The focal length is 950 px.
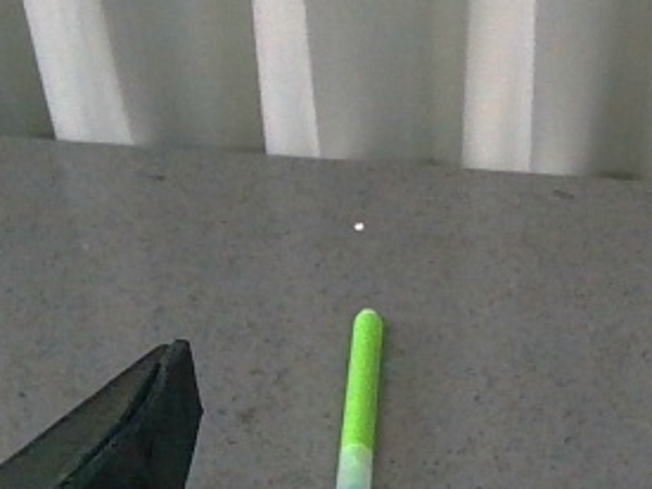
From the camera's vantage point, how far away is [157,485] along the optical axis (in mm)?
96

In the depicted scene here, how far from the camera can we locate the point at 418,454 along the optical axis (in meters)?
0.460

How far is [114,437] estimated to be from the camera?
86 millimetres

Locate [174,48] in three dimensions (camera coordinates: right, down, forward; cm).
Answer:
(-10.8, -14.3, 70.5)

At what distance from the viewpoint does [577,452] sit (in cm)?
45.4

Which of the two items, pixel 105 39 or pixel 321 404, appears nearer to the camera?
pixel 321 404

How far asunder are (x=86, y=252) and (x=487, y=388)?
267 mm

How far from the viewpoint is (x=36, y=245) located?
0.621 metres

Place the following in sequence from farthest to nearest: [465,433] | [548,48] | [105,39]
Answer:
[105,39], [548,48], [465,433]

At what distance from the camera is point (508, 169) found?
672 millimetres

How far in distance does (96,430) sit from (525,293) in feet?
1.605

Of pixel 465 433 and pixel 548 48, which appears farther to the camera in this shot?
pixel 548 48

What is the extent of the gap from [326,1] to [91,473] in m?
0.564

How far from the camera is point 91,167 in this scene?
27.48 inches

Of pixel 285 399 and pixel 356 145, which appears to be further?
pixel 356 145

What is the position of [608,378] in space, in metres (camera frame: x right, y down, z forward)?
(0.150, 0.072, 0.494)

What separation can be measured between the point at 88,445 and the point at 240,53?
2.081 feet

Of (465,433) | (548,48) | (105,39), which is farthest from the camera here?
(105,39)

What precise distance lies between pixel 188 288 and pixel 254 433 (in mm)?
128

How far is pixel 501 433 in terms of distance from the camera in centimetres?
46.8

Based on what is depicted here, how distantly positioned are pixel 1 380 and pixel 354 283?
0.194 metres

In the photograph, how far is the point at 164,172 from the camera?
688 mm

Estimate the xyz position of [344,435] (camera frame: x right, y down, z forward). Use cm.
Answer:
(1.1, 9.1, 46.3)
